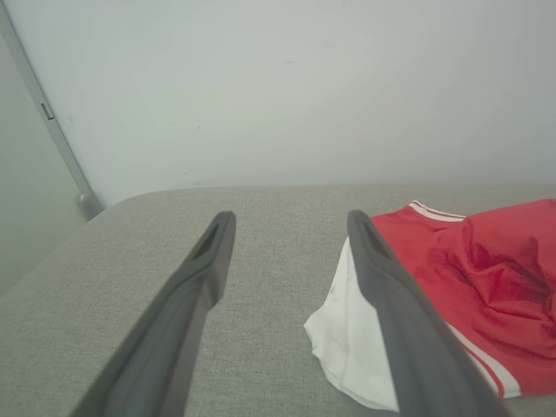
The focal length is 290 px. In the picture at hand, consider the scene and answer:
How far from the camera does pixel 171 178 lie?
0.726 meters

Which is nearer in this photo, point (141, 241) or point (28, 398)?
point (28, 398)

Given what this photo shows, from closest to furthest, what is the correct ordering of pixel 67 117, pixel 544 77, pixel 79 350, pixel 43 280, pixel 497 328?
pixel 497 328
pixel 79 350
pixel 43 280
pixel 544 77
pixel 67 117

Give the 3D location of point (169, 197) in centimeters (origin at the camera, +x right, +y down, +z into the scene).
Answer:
(-17.4, -1.9, 47.3)

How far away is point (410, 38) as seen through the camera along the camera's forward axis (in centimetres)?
47.0

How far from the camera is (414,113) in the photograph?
1.755 ft

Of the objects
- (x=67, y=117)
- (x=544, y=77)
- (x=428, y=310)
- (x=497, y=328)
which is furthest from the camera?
(x=67, y=117)

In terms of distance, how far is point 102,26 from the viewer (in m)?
0.554

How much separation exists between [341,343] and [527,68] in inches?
23.35

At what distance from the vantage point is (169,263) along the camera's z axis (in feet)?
1.039

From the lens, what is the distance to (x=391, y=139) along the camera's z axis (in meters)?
0.571

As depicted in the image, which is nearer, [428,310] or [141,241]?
[428,310]

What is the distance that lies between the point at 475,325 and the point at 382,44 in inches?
18.97

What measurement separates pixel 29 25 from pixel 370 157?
2.479ft

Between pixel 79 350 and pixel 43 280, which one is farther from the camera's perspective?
pixel 43 280

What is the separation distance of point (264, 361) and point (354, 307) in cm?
7.9

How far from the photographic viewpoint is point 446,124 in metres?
0.534

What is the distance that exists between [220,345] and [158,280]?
109 millimetres

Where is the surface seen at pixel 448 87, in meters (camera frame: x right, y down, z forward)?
(0.322, -0.229, 0.499)

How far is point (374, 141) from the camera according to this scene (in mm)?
579

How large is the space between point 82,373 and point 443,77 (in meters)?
0.646

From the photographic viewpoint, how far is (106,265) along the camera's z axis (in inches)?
13.08

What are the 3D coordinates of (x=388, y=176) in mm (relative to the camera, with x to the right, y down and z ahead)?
(248, -72, 615)
